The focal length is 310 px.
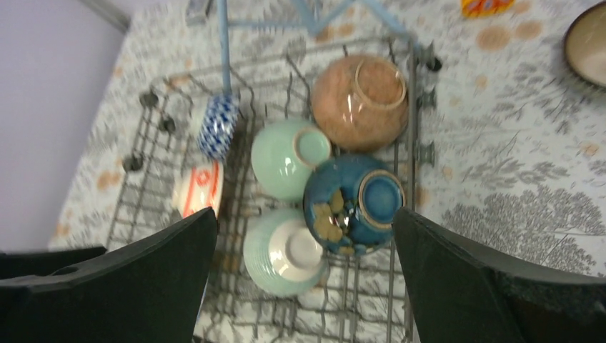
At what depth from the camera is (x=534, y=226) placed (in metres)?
0.335

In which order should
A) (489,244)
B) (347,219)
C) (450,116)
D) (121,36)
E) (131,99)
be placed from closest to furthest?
(347,219) → (489,244) → (450,116) → (131,99) → (121,36)

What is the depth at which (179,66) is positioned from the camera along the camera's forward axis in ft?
2.256

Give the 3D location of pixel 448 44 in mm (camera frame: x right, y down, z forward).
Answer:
(204, -187, 439)

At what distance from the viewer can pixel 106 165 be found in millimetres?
691

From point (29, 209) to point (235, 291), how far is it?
590mm

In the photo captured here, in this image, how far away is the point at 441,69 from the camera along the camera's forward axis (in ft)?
1.416

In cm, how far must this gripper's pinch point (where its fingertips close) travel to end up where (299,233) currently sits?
20.7

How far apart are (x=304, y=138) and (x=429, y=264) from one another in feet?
0.932

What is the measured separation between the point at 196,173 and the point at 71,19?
665 millimetres

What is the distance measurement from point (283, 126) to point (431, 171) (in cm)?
19.9

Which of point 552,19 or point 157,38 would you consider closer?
point 552,19

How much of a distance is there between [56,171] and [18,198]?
0.093 m

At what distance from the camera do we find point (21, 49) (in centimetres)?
68.0

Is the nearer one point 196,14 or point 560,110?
point 560,110

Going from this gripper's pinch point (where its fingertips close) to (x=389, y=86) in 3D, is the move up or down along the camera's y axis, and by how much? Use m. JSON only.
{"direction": "up", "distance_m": 0.121}

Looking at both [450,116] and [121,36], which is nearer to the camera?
[450,116]

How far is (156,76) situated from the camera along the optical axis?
713 mm

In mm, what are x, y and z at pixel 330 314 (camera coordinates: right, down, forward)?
(32, 180, 397)

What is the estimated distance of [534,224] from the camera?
33.6 cm

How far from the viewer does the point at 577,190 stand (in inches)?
12.93

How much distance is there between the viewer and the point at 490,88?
0.398 metres

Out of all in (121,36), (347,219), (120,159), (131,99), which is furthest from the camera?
(121,36)

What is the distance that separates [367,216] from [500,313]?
0.240 meters

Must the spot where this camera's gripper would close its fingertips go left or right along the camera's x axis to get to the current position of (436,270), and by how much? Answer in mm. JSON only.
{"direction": "right", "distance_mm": 43}

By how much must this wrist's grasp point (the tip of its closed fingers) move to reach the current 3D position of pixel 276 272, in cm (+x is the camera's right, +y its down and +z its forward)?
(-3.2, 9.2, 19.9)

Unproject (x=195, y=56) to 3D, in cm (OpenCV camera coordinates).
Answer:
(-24.2, -25.9, 67.2)
